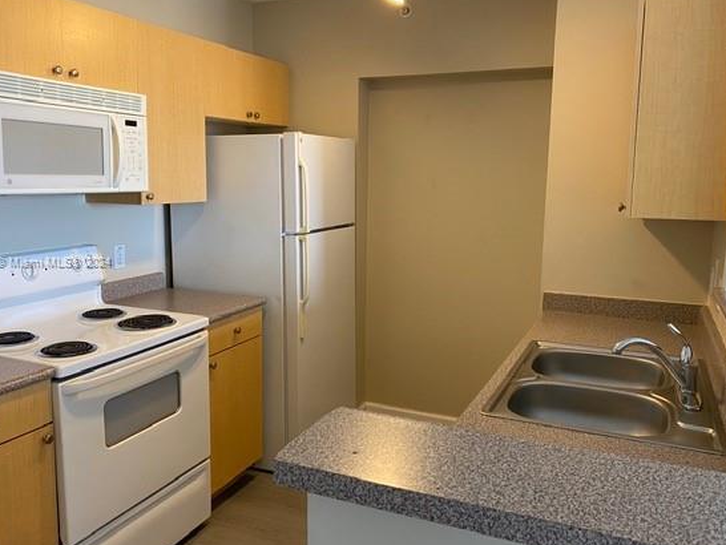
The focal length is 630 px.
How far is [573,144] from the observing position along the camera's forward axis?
280cm

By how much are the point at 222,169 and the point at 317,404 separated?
1.36m

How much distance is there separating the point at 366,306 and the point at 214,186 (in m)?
1.32

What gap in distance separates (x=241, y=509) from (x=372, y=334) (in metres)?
1.46

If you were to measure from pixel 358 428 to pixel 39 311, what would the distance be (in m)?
2.03

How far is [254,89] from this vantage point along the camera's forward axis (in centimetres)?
342

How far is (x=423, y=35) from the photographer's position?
3.48 m

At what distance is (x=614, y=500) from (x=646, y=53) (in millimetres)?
1948

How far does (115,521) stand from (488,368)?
2.31m

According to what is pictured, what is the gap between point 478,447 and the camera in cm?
101

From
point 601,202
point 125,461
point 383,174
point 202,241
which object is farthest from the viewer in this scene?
point 383,174

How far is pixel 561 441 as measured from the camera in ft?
4.99

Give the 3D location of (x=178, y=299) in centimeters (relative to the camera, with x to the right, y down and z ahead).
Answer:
(-90, 13, 307)

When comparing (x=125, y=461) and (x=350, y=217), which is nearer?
(x=125, y=461)

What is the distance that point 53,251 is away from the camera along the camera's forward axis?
2.63 metres

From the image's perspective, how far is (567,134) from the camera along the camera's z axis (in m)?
2.80

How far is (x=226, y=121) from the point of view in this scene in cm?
338

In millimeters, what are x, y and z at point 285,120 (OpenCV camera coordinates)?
(-470, -918, 3772)

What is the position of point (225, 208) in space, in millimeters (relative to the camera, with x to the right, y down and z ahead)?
(-709, -332, 3220)

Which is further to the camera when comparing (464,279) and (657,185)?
(464,279)

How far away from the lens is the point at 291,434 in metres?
3.30

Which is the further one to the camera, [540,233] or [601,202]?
[540,233]

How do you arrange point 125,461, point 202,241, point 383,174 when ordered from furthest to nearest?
point 383,174, point 202,241, point 125,461
